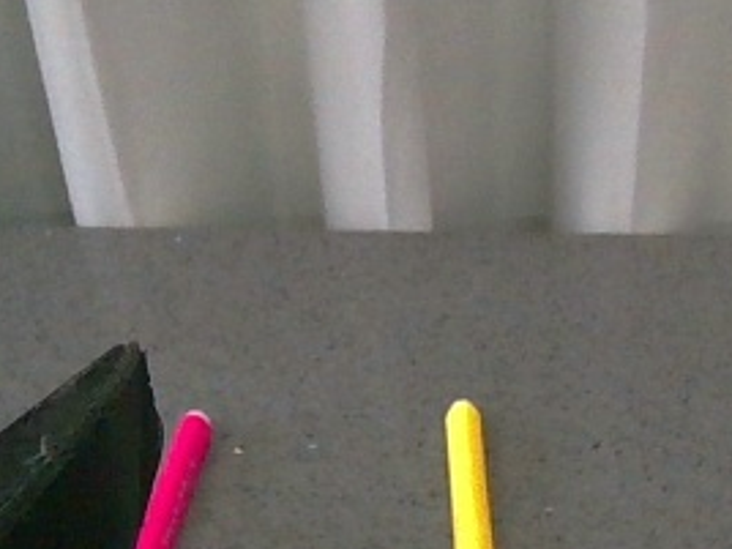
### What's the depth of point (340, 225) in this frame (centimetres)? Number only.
68.0

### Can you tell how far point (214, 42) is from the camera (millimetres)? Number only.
635

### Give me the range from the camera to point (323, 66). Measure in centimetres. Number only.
61.2

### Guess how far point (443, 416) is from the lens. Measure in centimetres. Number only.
52.1

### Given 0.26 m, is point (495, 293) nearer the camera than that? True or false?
False.

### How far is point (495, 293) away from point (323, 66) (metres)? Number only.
0.159

